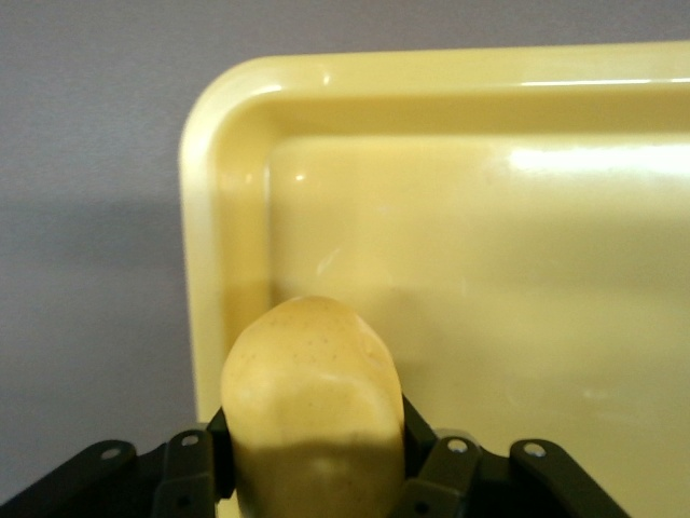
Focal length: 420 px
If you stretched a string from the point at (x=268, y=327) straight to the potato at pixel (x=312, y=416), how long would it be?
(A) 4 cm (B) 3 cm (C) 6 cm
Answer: B
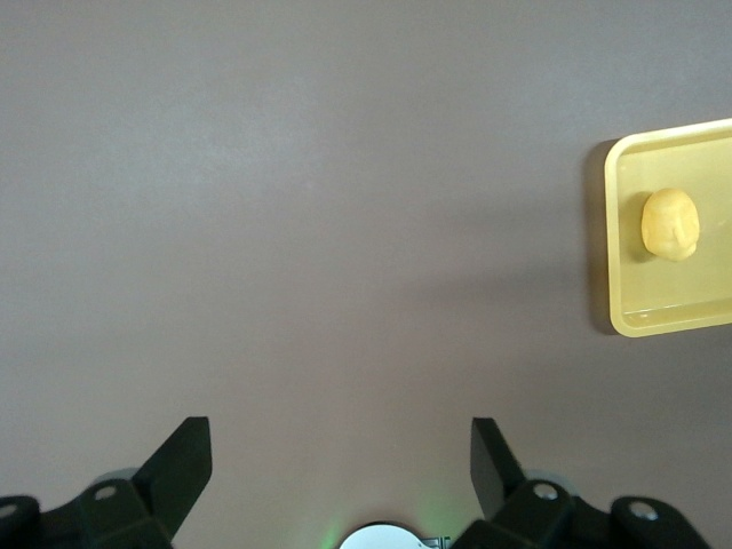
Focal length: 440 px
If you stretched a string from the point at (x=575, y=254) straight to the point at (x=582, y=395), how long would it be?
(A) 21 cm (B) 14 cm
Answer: A
